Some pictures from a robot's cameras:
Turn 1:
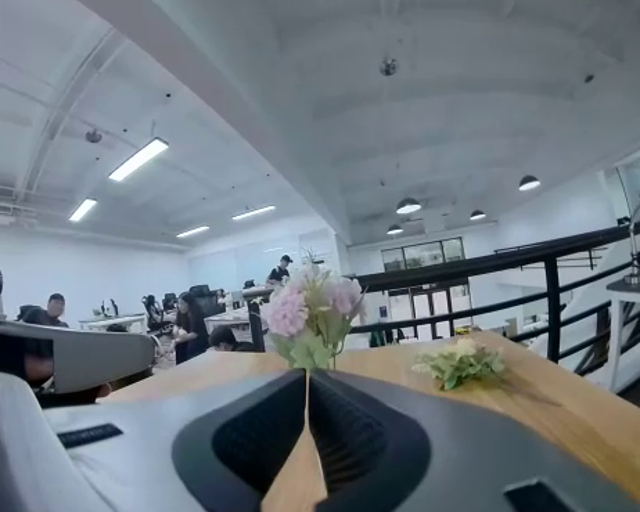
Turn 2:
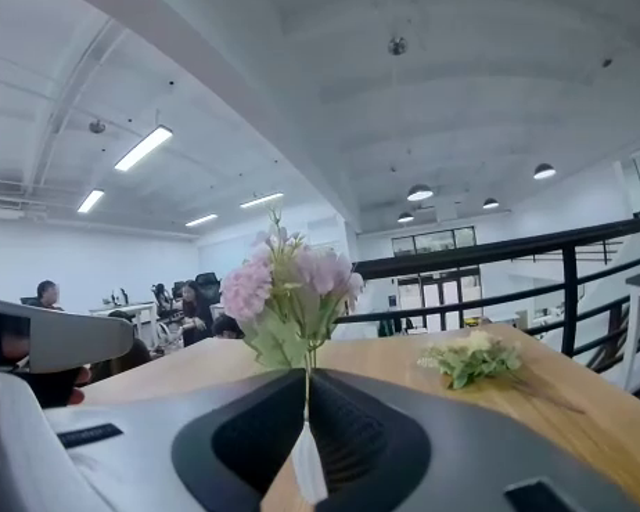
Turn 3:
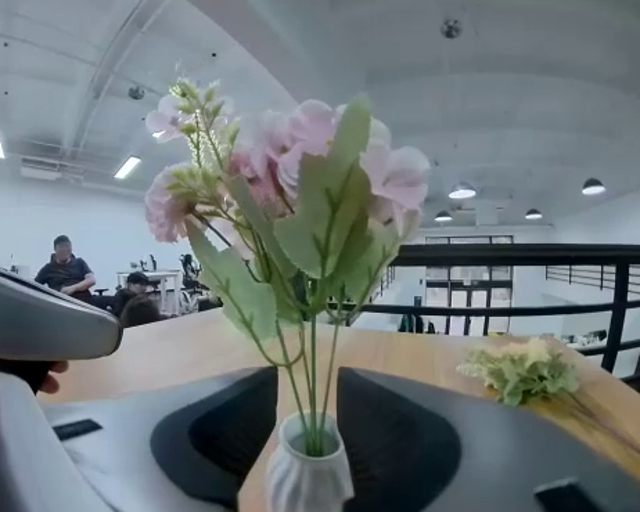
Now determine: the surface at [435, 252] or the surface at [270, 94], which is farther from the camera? Of the surface at [435, 252] and the surface at [270, 94], the camera is farther from the surface at [270, 94].
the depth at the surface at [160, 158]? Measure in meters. The surface at [160, 158] is at a depth of 4.06 m.
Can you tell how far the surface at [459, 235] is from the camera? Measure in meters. Along the camera's viewing axis, the surface at [459, 235] is 5.02 m out.
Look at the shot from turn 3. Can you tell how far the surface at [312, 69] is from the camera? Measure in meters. The distance from the camera to the surface at [312, 69] is 1.11 m.
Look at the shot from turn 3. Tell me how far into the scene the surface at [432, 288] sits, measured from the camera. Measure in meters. The distance from the camera to the surface at [432, 288] is 5.68 m.
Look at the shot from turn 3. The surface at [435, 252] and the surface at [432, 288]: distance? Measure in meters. The Euclidean distance from the surface at [435, 252] to the surface at [432, 288] measures 5.85 m.
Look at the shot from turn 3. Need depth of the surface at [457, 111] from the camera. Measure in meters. The camera sees the surface at [457, 111] at a depth of 2.85 m.
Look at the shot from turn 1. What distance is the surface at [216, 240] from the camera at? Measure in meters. The distance between the lens and the surface at [216, 240] is 5.96 m.
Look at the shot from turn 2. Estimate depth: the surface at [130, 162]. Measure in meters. The surface at [130, 162] sits 2.04 m from the camera.
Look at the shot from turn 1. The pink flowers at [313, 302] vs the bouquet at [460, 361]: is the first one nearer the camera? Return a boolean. true
